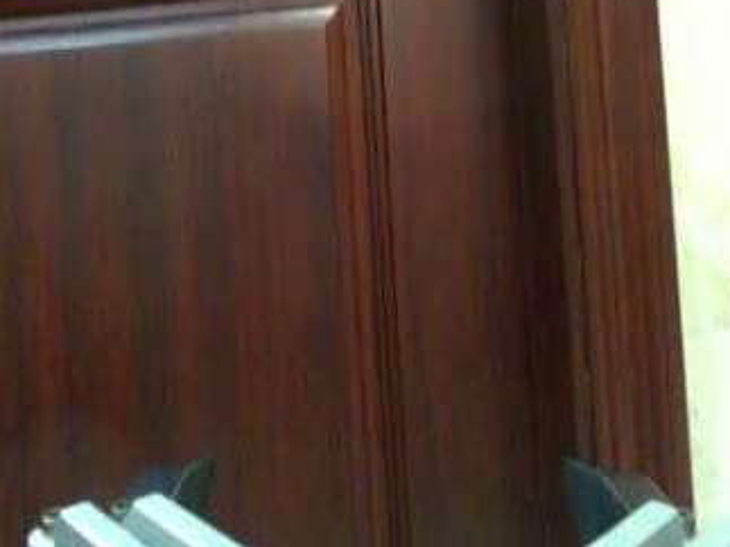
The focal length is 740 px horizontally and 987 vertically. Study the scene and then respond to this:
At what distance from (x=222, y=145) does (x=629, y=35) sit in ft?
1.112

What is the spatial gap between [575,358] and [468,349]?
0.111 m

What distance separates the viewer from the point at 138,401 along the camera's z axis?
0.641m

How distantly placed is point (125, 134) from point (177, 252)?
8.9 centimetres

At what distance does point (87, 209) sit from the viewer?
0.634 meters

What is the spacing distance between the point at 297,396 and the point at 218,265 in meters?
0.110

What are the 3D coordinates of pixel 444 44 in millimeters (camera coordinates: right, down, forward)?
(70, -153, 649)

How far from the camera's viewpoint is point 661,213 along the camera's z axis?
1.783 feet

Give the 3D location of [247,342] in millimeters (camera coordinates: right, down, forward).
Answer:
(-103, 45, 645)

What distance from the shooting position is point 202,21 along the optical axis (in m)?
0.637

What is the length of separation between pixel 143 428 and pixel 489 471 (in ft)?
0.997

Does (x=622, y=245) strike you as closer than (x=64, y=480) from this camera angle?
Yes

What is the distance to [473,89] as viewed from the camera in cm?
65.1

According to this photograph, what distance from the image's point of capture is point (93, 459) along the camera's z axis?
0.638 meters

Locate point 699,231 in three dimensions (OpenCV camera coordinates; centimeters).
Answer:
(25.4, -2.4, 56.1)

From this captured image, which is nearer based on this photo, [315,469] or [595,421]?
[595,421]

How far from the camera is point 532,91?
61.5cm

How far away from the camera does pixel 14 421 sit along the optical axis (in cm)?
63.3

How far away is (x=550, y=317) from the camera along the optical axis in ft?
1.980

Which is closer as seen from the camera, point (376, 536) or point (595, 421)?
point (595, 421)

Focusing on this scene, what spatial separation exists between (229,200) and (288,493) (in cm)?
20.0
